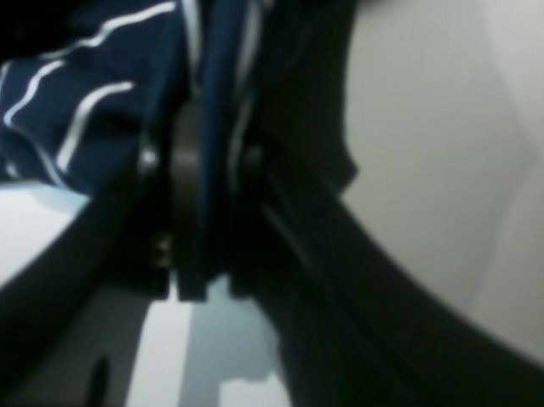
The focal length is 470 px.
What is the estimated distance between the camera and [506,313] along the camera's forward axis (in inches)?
4.42

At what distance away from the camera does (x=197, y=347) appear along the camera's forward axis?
0.467 feet

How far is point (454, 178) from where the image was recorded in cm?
11.8

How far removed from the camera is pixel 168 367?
5.74 inches

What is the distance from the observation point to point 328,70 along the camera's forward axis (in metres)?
0.132

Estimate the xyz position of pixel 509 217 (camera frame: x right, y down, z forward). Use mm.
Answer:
(53, 3, 113)

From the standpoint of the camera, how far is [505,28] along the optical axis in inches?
4.58

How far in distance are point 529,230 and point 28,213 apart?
0.536 ft

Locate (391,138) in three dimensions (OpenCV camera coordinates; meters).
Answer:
(0.030, -0.017, 0.124)

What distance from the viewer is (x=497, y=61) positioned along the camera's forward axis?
4.58 inches

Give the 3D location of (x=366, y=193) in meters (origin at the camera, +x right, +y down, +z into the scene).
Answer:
(0.024, -0.003, 0.126)

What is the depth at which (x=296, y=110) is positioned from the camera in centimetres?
13.5

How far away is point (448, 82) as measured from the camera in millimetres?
120

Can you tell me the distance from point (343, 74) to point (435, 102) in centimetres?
2.5
